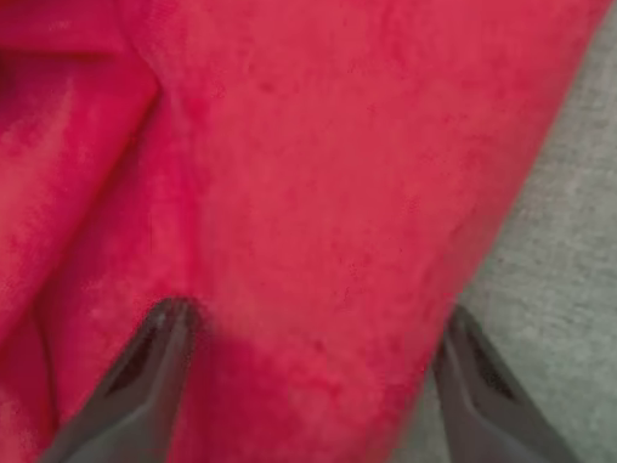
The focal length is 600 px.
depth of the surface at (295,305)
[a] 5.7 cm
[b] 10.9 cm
b
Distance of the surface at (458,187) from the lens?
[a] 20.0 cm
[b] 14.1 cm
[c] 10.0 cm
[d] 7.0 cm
c
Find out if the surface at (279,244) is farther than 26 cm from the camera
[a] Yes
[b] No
b
